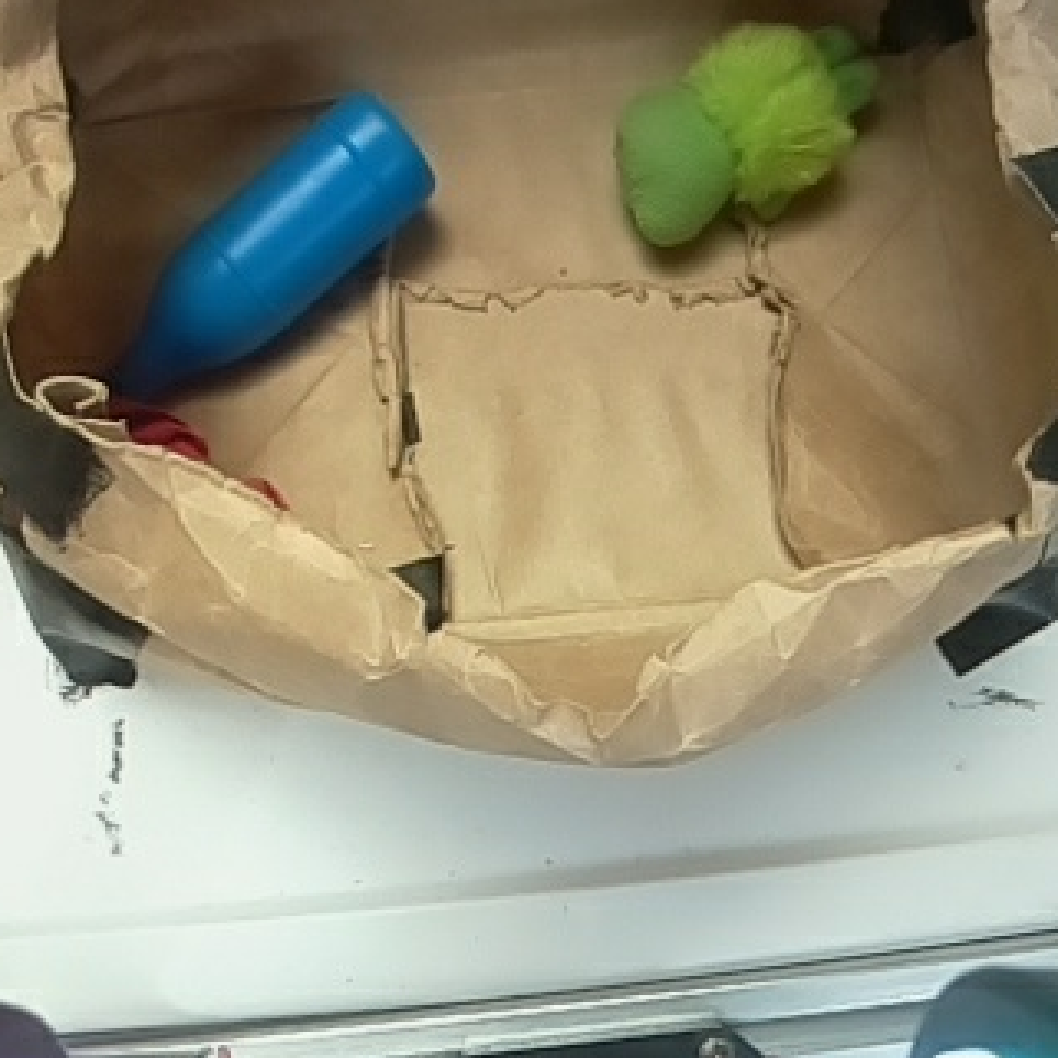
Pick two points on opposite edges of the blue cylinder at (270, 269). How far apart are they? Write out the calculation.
Actual size ~ 3.1 cm
Edges: (221, 213), (306, 309)
Size in pixels = sqrt((306 - 221)**2 + (309 - 213)**2) = 128 px
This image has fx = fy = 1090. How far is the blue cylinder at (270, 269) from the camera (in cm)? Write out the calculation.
Distance from the camera = focal length * actual size / size in pixels = 1090 * 3.1 / 128 = 26.4 cm
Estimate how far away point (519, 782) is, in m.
0.28
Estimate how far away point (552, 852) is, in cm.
28.1
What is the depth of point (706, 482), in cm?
29.0
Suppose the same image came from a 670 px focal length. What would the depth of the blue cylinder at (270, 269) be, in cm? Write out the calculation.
Distance from the camera = focal length * actual size / size in pixels = 670 * 3.1 / 128 = 16.2 cm
